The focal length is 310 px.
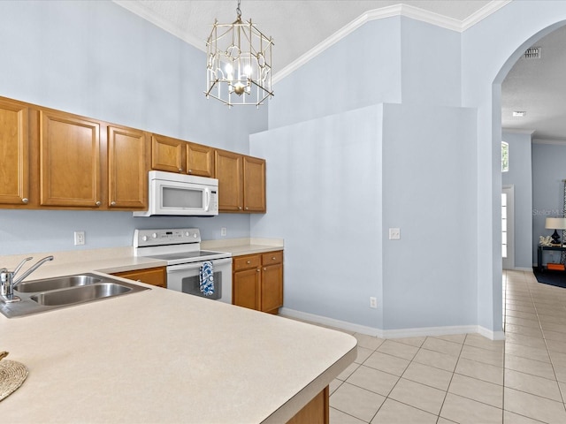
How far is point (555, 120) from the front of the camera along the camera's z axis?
6.09m

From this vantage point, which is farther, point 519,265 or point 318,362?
point 519,265

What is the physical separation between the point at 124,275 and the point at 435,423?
2.34m

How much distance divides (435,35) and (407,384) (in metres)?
3.55

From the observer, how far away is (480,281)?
10.9ft

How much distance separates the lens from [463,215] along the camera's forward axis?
10.9 feet

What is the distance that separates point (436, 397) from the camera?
2.13 metres

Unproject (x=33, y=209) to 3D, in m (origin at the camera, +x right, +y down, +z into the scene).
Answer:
(-1.85, -0.02, 2.31)

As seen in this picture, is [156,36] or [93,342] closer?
[93,342]

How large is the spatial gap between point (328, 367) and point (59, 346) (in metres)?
0.78

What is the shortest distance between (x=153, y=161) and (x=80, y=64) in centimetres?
100

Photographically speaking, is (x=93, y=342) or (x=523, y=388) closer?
(x=93, y=342)

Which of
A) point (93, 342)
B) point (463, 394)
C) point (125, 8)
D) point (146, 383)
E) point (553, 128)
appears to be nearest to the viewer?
point (146, 383)

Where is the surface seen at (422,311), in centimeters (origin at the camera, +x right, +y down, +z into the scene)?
(145, 104, 325)

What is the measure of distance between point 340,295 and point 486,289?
1490 millimetres

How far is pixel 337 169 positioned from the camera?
352cm

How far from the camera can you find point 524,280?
5.86 m

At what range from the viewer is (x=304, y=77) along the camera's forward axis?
14.3ft

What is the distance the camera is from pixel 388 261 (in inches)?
125

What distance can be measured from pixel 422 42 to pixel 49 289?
410 cm

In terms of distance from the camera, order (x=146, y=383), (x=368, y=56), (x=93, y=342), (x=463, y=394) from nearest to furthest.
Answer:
(x=146, y=383) → (x=93, y=342) → (x=463, y=394) → (x=368, y=56)

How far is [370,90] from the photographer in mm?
3654

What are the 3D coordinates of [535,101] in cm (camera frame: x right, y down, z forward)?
(425, -187, 525)
